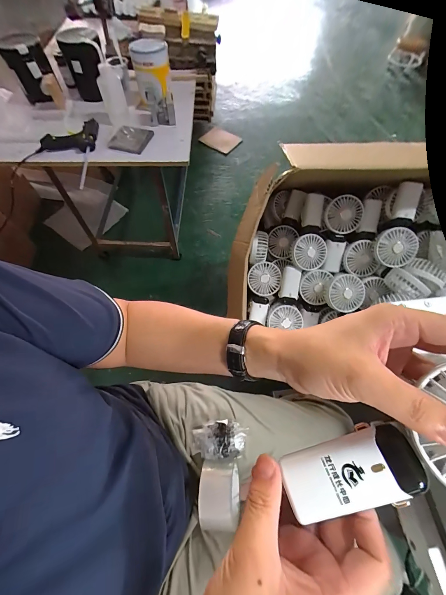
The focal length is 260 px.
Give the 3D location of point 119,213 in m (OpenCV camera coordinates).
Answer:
(-0.604, -0.487, 1.504)

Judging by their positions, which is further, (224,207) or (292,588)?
(224,207)

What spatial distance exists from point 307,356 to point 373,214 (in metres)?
0.583

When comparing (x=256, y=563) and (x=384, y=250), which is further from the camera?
(x=384, y=250)

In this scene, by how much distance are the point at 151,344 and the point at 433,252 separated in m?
0.632

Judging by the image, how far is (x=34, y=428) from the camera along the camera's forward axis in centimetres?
17.7

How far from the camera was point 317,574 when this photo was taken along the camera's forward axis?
0.173 m

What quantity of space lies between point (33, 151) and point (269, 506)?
924mm

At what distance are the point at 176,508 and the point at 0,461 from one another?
0.297 meters

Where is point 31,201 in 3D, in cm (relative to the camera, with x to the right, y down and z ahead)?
(-107.1, -53.5, 144.5)

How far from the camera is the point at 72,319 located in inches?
9.48

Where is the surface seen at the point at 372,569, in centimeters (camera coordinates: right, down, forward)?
(9.8, 17.7, 16.9)

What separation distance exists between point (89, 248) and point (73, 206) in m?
0.401

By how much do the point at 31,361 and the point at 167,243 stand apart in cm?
114.2

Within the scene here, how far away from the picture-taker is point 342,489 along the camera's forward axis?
0.595ft

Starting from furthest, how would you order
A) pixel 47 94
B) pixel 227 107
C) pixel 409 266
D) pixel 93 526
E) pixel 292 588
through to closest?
pixel 227 107, pixel 47 94, pixel 409 266, pixel 93 526, pixel 292 588

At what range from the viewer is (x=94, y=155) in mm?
695

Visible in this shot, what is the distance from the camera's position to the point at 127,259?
4.558 ft

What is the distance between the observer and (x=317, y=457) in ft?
0.643

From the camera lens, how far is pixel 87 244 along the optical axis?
1.439 metres

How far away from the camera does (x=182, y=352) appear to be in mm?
297

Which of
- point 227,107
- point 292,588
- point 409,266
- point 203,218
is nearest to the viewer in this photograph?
point 292,588

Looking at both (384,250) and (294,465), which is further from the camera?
(384,250)
